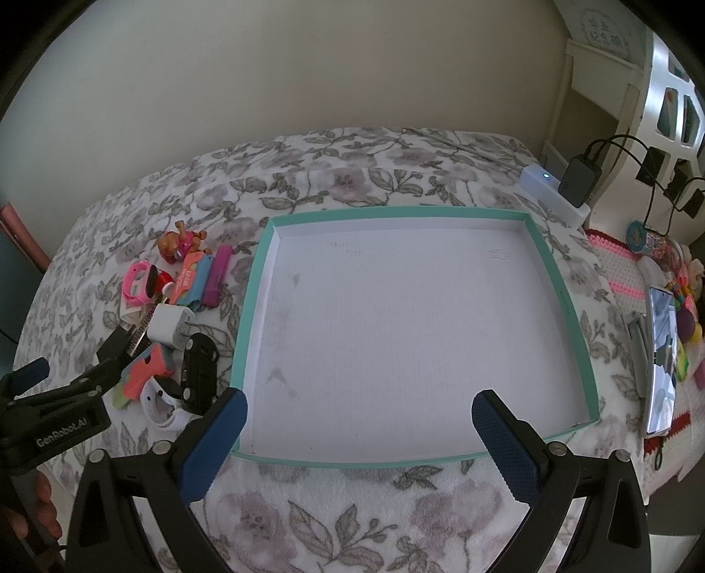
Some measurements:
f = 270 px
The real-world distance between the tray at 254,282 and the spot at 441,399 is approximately nineteen centimetres.
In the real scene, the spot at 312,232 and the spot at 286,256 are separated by four centimetres, point to point.
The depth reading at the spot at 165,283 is twenty-six centimetres.
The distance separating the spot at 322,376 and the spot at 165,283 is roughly twenty-two centimetres.
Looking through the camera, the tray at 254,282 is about twenty-three centimetres away.
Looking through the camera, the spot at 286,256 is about twenty-seven centimetres away.
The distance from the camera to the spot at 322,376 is twenty-one centimetres.
